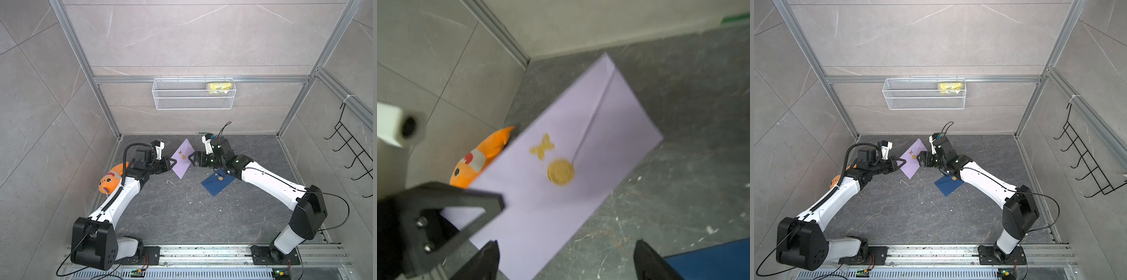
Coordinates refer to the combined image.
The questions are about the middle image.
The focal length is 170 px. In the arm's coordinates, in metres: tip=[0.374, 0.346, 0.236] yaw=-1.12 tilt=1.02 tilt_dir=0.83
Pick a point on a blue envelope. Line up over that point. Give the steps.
Blue envelope: at (728, 273)
Going straight down, the gripper lands at: (643, 244)
Error right in the image ~ 0.096 m
Error up in the image ~ -0.029 m
Image right, in the arm's axes = (cos(yaw), sin(yaw)) = (cos(-1.12), sin(-1.12)) = (0.436, -0.900)
Image up, in the arm's axes = (-sin(yaw), cos(yaw)) = (0.900, 0.436)
Move = error right * image right + error up * image up = 0.096 * (0.436, -0.900) + (-0.029) * (0.900, 0.436) = (0.016, -0.099) m
Target = tip + move = (0.374, 0.346) + (0.016, -0.099) = (0.390, 0.247) m
Length of the move = sqrt(0.016**2 + (-0.099)**2) = 0.100 m
Lined up to begin with (within 0.02 m)? 0.100 >= 0.02, so no
